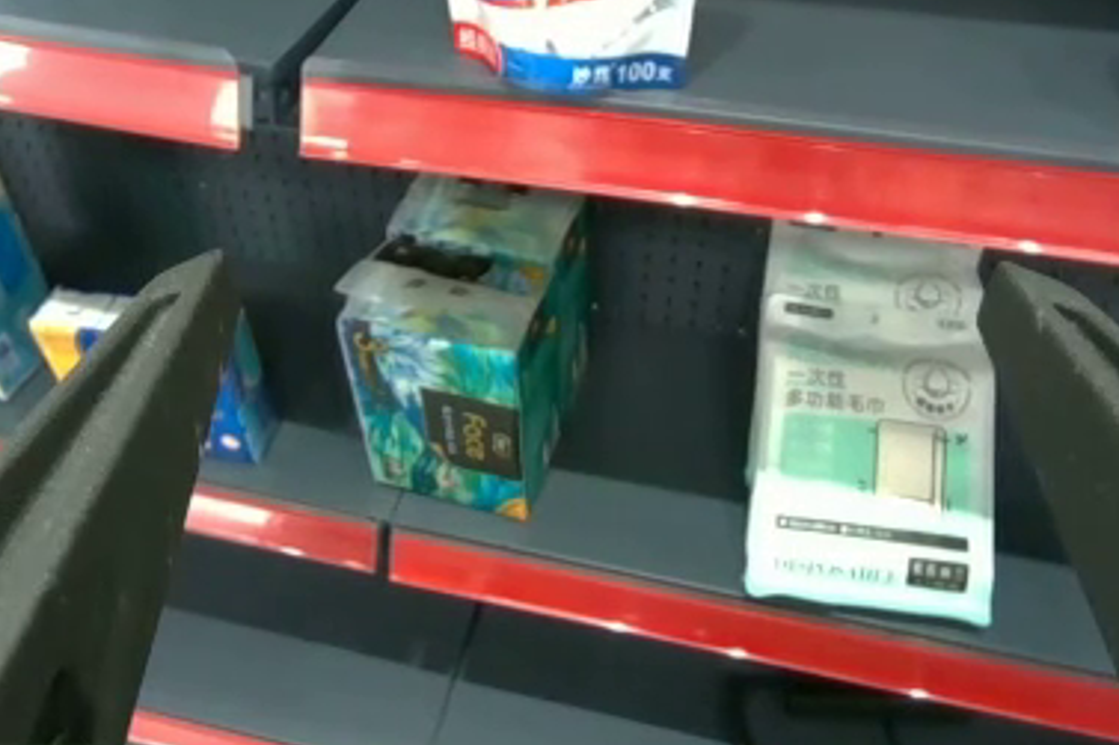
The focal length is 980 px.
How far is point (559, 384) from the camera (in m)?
0.753
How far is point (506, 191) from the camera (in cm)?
72.6
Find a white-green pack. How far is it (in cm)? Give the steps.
Pixel: (871, 443)
Opposite edges: (755, 417), (992, 432)
Size in the image = sqrt((992 - 755)^2 + (432 - 417)^2) = 237 px
Physical size ≈ 16.8 cm
Depth = focal length * physical size / size in the image = 980 * 16.8 / 237 = 69.5 cm
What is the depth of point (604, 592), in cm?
69.4
